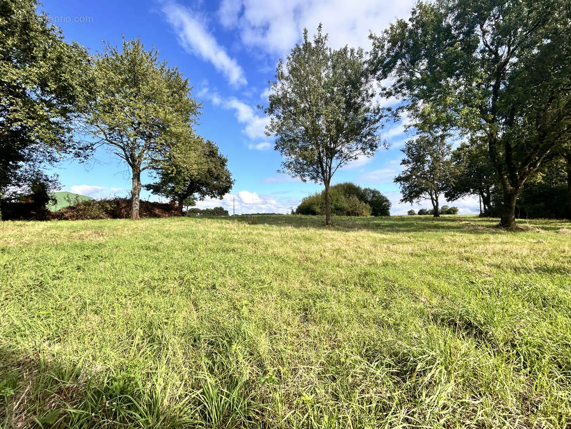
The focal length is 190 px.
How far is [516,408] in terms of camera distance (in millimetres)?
1325

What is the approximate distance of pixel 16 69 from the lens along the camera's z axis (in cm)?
1013

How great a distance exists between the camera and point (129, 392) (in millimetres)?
1401

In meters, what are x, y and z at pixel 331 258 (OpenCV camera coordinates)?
(1.22, 1.15, 5.01)

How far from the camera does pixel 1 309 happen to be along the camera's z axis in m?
2.37

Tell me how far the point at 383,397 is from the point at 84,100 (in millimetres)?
19561

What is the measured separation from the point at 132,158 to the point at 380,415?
19390mm

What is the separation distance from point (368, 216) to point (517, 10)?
1884cm

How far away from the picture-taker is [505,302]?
2529mm

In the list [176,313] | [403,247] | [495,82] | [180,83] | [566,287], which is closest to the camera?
[176,313]

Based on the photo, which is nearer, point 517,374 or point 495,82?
point 517,374

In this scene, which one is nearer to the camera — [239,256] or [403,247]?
[239,256]

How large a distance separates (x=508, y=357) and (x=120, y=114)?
18.6 meters

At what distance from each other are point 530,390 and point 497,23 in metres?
17.2

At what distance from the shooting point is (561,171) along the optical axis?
16141 millimetres

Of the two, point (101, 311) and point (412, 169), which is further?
point (412, 169)

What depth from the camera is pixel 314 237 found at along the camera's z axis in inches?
320

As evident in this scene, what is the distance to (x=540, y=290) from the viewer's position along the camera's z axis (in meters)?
2.85

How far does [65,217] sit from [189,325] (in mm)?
19247

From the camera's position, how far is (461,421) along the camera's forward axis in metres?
1.27

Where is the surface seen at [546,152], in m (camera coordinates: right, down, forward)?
(13.84, -3.31, 10.09)

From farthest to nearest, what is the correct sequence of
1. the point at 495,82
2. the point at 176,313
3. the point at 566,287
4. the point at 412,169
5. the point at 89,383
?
1. the point at 412,169
2. the point at 495,82
3. the point at 566,287
4. the point at 176,313
5. the point at 89,383

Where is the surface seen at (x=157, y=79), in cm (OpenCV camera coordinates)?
(-986, -1035, 1459)
